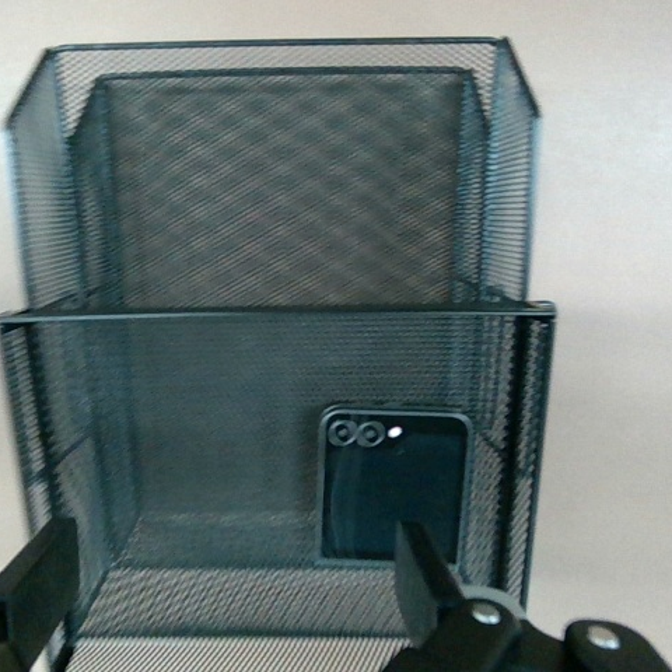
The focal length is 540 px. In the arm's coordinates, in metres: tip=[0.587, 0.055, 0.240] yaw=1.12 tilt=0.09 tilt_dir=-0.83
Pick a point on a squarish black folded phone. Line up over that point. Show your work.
Squarish black folded phone: at (394, 483)
Where the gripper would land: (270, 354)
Gap right in the image ≈ 0.065 m
Gap up in the image ≈ -0.033 m
Image right, in the arm's axes = (cos(yaw), sin(yaw)) = (cos(1.12), sin(1.12)) = (0.436, 0.900)
Image up, in the arm's axes = (-sin(yaw), cos(yaw)) = (-0.900, 0.436)
Move = gap right × image right + gap up × image up = 0.065 × (0.436, 0.900) + (-0.033) × (-0.900, 0.436) = (0.058, 0.044) m
New position = tip + move = (0.587, 0.055) + (0.058, 0.044) = (0.645, 0.099) m
Distance to move = √(0.058² + 0.044²) = 0.073 m
Lined up already (within 0.02 m)? 0.073 ≥ 0.02, so no
